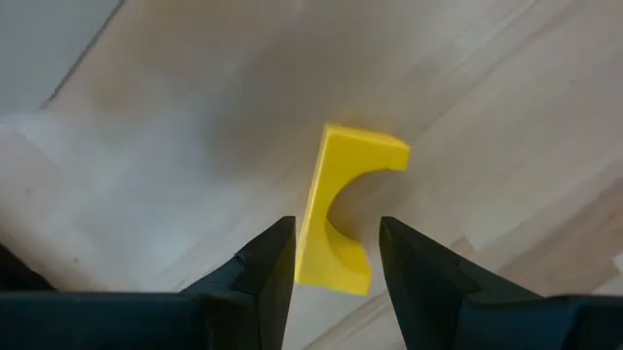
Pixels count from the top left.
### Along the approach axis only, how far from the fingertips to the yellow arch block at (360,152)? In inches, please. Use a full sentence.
The fingertips would come level with the yellow arch block at (360,152) after a forward move of 0.4 in.

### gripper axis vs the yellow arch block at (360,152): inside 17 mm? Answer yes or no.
no

